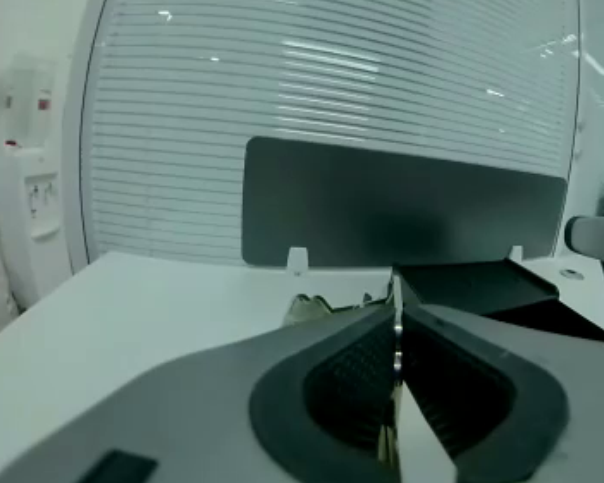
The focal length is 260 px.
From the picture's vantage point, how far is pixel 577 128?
1.342ft

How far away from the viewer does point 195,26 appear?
39.5cm

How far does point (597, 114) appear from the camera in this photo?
15.20 inches

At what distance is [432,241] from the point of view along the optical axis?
0.508 m

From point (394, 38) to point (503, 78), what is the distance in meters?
0.292

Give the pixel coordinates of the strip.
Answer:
(398, 299)

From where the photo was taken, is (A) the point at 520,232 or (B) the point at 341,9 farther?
(A) the point at 520,232

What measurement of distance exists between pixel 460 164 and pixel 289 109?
36.3 centimetres

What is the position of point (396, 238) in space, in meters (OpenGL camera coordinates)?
(0.188, 0.002, -0.504)

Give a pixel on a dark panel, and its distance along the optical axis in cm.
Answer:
(398, 200), 47.4 cm

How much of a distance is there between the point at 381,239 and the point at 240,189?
0.289 m

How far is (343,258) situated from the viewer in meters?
0.522

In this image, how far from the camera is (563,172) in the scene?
46.7 cm

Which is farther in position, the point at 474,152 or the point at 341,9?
the point at 474,152

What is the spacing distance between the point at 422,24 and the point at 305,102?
0.995 ft

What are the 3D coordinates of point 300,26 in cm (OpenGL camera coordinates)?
(-3.1, 39.1, -38.9)

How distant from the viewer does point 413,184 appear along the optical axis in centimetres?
46.2

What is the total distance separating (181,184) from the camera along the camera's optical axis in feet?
1.643
